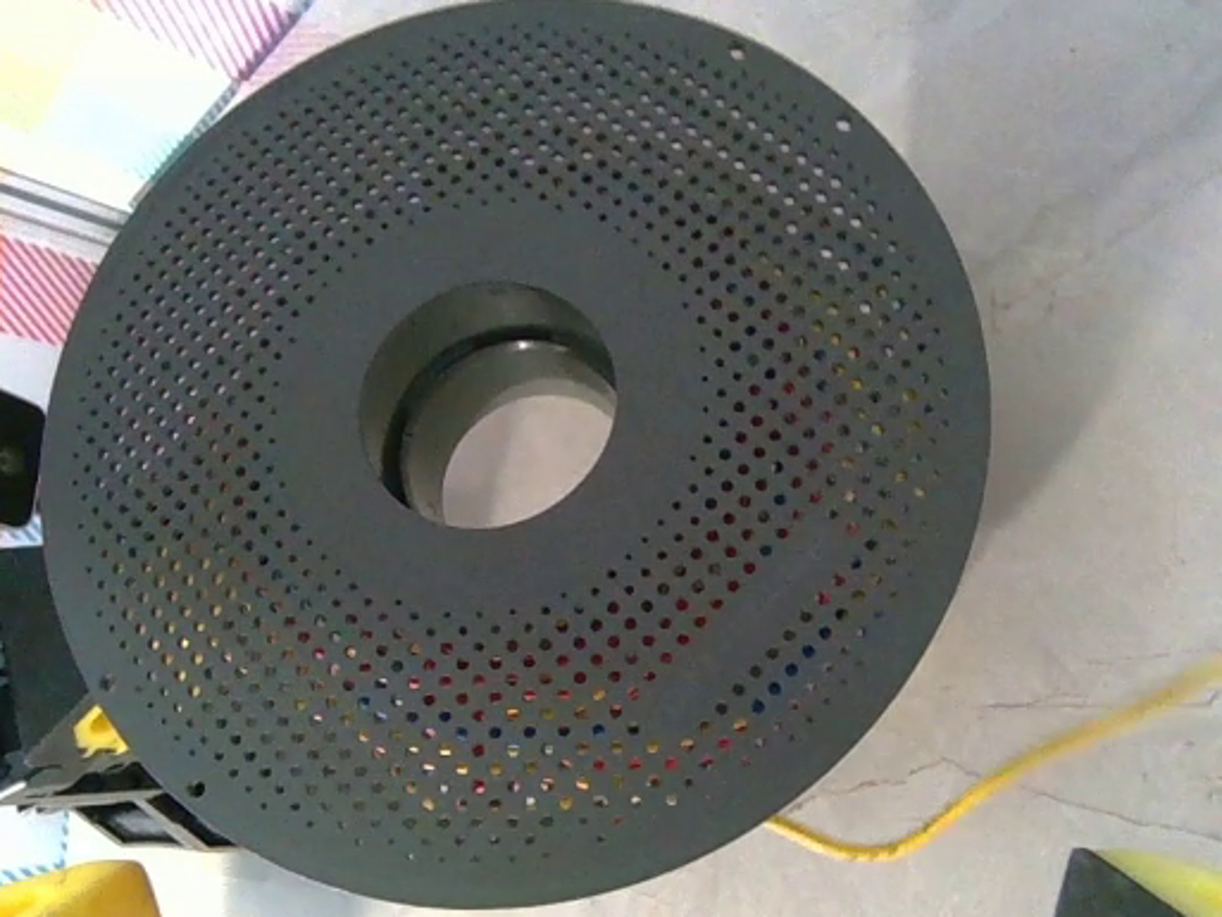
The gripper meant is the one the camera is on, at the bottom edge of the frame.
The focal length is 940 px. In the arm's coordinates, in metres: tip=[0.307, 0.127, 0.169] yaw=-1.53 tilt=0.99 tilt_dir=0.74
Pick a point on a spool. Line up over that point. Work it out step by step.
Spool: pixel (520, 441)
Spot straight below the gripper: (1110, 829)
Gap right in the picture ≈ -0.194 m
Gap up in the picture ≈ 0.141 m
Picture right, in the arm's axes = (cos(yaw), sin(yaw)) = (cos(-1.53), sin(-1.53)) = (0.041, -0.999)
Picture up, in the arm's axes = (-sin(yaw), cos(yaw)) = (0.999, 0.041)
Move = gap right * picture right + gap up * picture up = -0.194 * (0.041, -0.999) + 0.141 * (0.999, 0.041) = (0.133, 0.200) m
Goal = tip + move = (0.307, 0.127) + (0.133, 0.200) = (0.440, 0.327) m
Distance to move = sqrt(0.133^2 + 0.200^2) = 0.240 m
Already lined up (within 0.02 m)? 0.240 >= 0.02, so no
